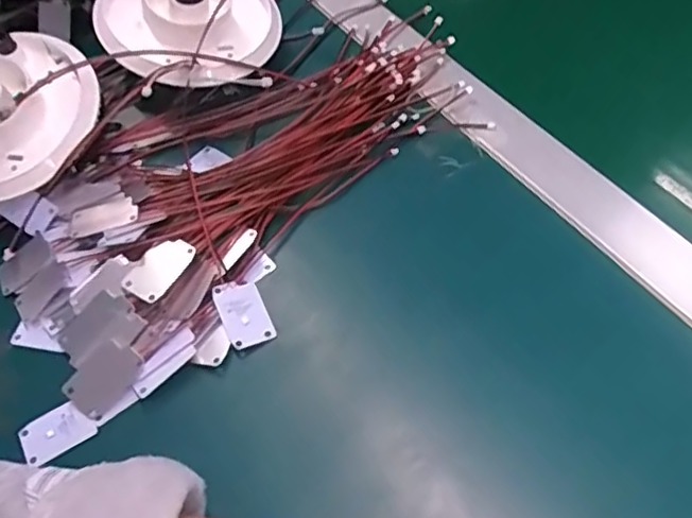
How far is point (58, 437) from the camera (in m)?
0.334
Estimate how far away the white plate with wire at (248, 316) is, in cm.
36.2
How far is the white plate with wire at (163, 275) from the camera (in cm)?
36.8
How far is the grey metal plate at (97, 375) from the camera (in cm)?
34.0
